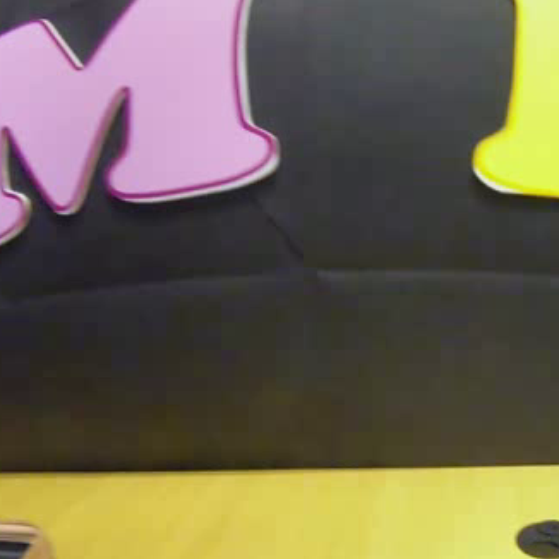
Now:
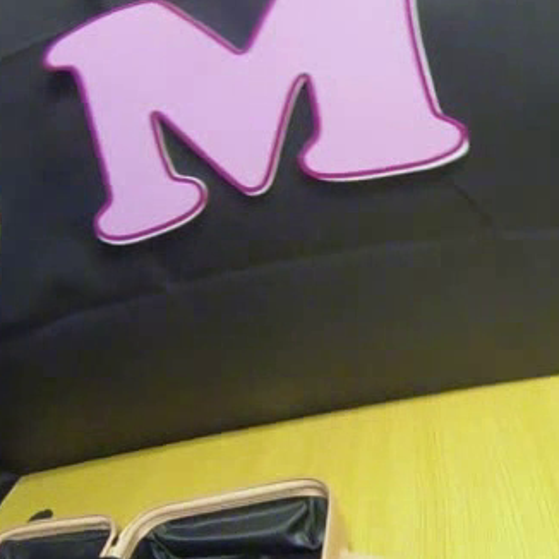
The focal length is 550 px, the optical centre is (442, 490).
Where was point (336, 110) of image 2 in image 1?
[148, 125]
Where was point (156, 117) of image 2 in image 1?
[4, 132]
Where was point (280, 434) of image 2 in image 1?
[108, 483]
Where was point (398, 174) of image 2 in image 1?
[199, 195]
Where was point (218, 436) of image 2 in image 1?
[54, 474]
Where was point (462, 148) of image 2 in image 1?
[269, 164]
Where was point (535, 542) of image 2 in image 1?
out of view
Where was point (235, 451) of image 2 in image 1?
[57, 492]
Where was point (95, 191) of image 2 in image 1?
out of view
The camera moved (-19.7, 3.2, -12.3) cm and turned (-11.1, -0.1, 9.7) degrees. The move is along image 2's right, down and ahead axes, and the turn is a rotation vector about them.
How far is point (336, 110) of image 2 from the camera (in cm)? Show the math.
Same point in image 1: (148, 125)
Lens distortion: too large to triangulate
Estimated depth ≈ 36.4 cm
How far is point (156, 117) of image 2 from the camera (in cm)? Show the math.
Same point in image 1: (4, 132)
Lens distortion: too large to triangulate
Estimated depth ≈ 32.8 cm
